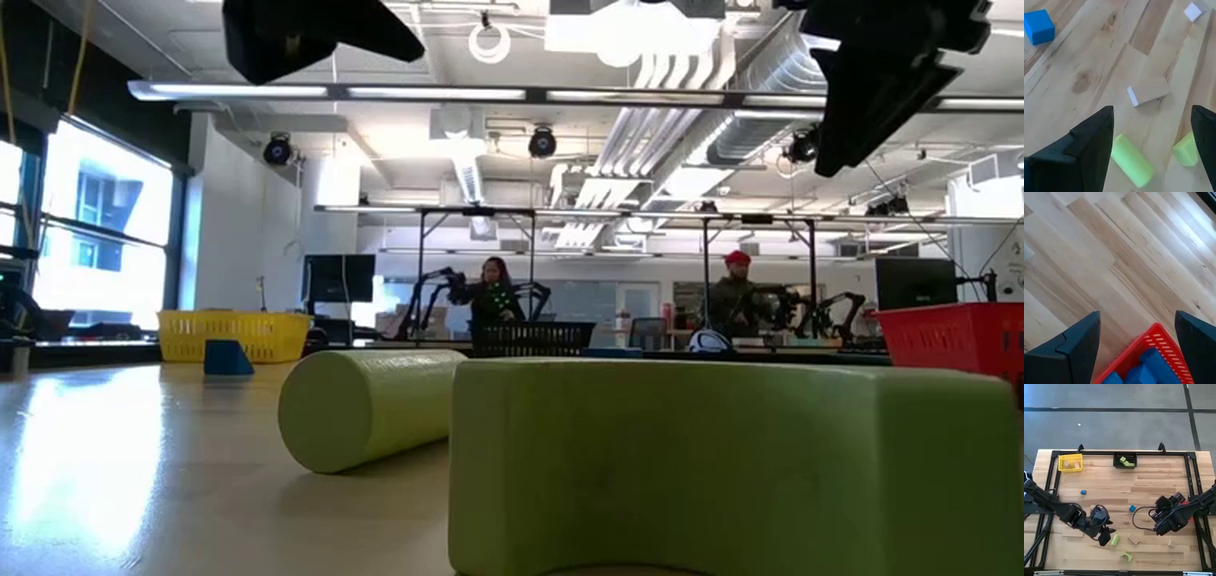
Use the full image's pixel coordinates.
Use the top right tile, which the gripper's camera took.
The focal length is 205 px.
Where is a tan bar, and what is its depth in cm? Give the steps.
Location: (1147, 92)
Edge pixels: (1145, 81), (1152, 100)
Apparent size = √((1152 − 1145)² + (100 − 81)²) = 20 px
Physical size ≈ 2.9 cm
Depth = focal length × physical size / apparent size = 205 × 2.9 / 20 = 29.7 cm
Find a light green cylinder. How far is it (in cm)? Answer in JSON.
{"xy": [1130, 160], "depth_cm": 24.2}
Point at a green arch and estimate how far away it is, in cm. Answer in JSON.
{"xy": [1186, 150], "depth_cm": 26.8}
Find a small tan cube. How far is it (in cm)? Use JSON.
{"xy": [1192, 11], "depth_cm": 40.6}
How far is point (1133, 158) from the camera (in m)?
0.243
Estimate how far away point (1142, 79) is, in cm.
31.9
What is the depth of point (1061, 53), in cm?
28.5
